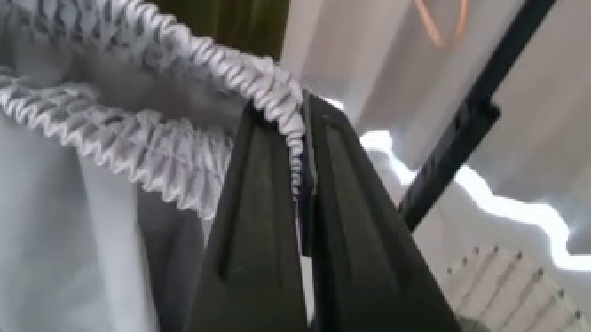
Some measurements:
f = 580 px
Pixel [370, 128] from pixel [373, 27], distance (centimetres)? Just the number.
26.7

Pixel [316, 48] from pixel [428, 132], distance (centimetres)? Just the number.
34.0

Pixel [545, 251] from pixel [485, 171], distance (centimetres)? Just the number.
23.1

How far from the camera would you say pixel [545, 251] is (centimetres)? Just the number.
145.0

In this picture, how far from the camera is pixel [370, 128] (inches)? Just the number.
58.3

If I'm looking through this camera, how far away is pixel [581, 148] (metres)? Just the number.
1.319

